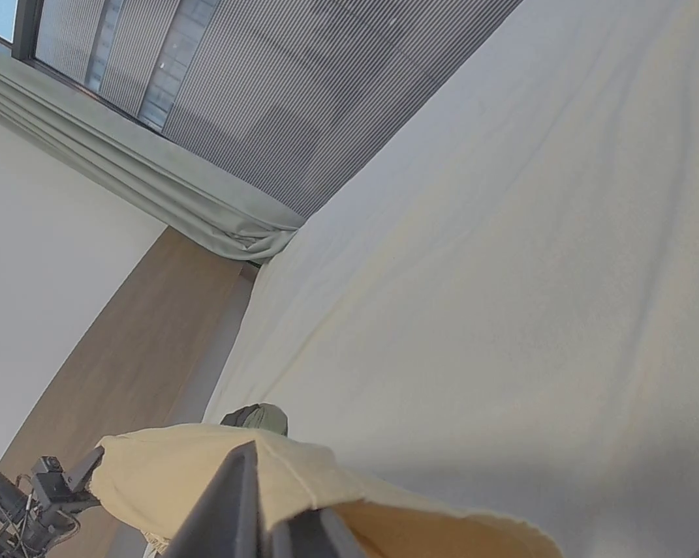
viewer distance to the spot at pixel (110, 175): 114.7 centimetres.
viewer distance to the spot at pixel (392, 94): 113.9 centimetres.
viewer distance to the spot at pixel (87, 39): 93.7 centimetres.
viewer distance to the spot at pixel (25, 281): 83.4 centimetres.
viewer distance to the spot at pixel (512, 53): 65.3 centimetres.
